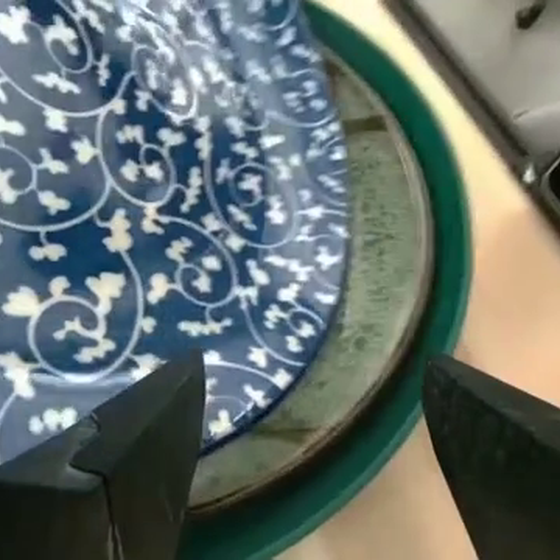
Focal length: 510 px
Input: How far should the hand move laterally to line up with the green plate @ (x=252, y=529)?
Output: 1.4 cm left
